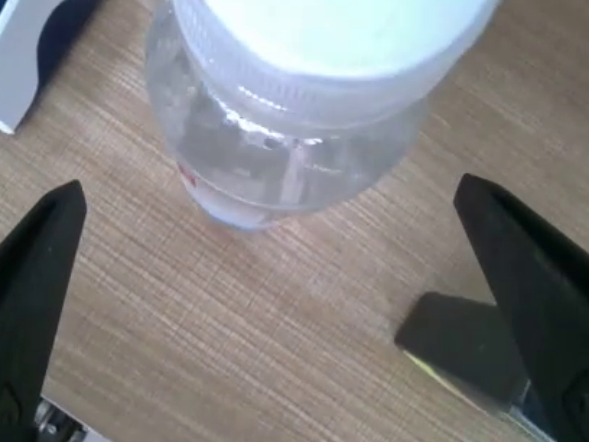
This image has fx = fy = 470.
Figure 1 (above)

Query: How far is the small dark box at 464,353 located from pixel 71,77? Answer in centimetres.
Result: ~22.6 centimeters
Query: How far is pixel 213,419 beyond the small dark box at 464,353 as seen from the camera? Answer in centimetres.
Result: ~4.2 centimeters
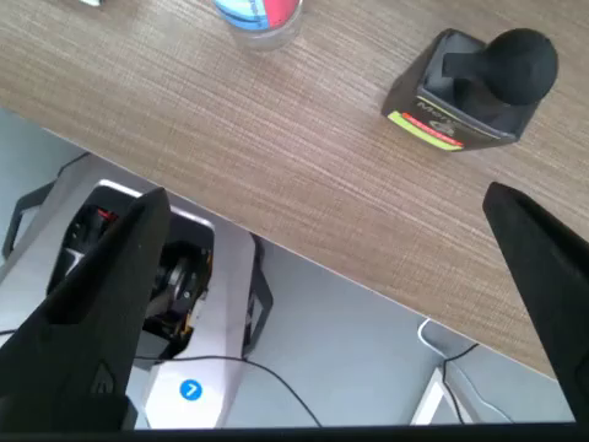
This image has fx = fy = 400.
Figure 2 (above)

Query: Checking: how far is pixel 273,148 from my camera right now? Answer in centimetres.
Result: ~30.8 centimeters
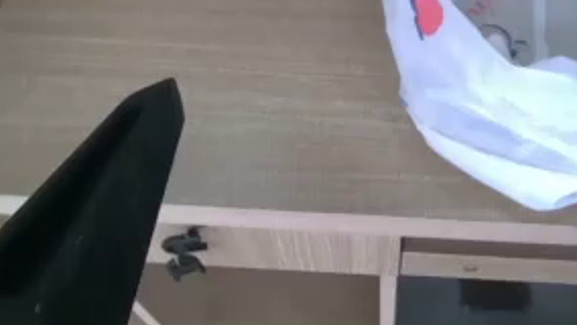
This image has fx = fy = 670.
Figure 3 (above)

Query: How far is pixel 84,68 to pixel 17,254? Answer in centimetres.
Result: ~41.2 centimeters
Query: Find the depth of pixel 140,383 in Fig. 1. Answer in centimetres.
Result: ~23.5 centimeters
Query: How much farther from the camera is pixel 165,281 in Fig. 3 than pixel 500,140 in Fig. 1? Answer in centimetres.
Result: 55.1 centimeters
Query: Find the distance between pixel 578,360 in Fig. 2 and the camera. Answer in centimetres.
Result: ~8.3 centimeters
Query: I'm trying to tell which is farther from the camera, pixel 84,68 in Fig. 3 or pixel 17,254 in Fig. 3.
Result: Pixel 84,68 in Fig. 3
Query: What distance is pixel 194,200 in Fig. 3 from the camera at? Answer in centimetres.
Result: ~42.1 centimeters
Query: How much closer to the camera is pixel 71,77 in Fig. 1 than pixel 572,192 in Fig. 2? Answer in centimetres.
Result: 8.1 centimeters
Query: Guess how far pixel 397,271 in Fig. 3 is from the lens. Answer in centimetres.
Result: ~52.4 centimeters
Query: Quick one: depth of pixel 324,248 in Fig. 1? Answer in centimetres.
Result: ~25.5 centimeters
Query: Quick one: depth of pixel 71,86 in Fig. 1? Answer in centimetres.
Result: ~23.3 centimeters
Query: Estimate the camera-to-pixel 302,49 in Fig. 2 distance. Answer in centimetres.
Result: ~29.7 centimeters
